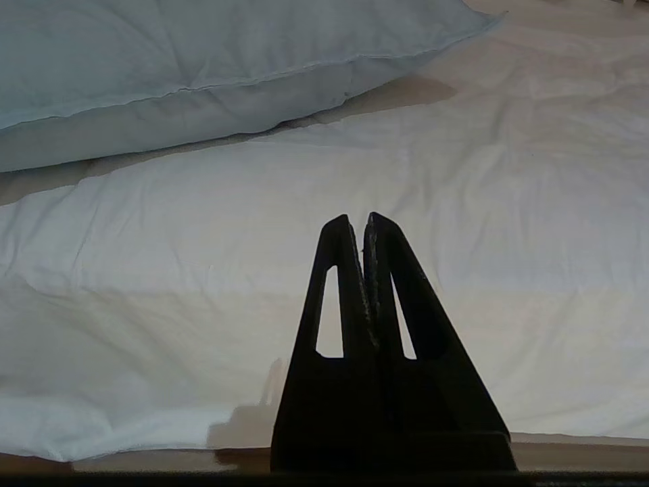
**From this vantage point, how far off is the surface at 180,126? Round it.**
38 centimeters.

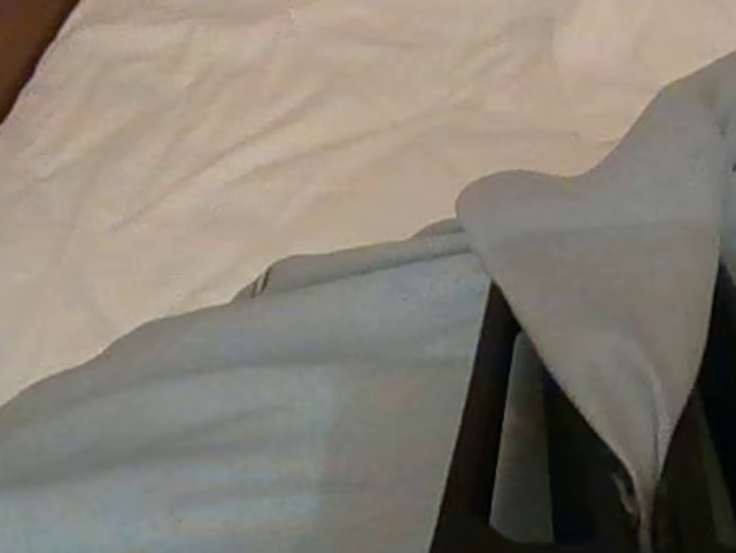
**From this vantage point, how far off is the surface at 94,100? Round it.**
86 centimeters.

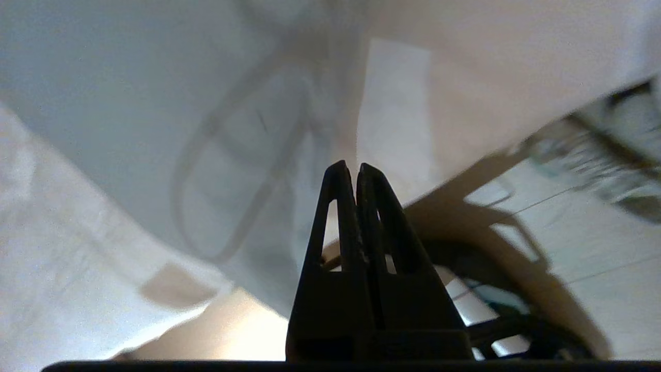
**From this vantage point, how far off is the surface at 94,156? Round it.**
40 centimeters.

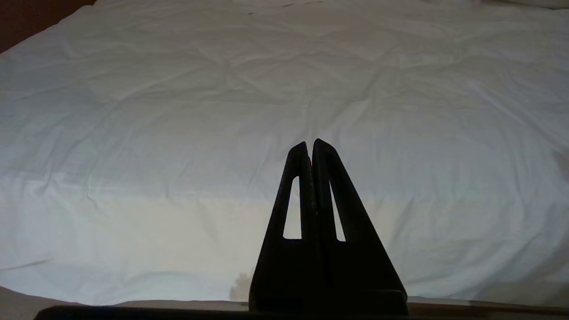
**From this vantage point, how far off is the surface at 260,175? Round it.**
35 centimeters.

